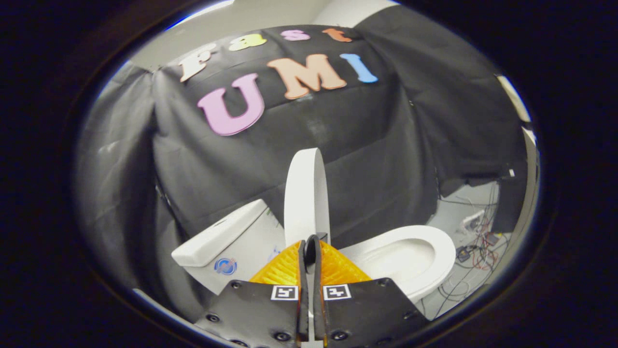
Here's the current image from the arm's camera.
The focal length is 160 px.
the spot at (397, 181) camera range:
80.1 centimeters
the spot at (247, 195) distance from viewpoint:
61.3 centimeters
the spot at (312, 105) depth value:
63.8 centimeters
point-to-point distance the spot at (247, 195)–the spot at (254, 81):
58.8 centimeters
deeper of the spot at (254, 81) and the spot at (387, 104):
The spot at (387, 104)
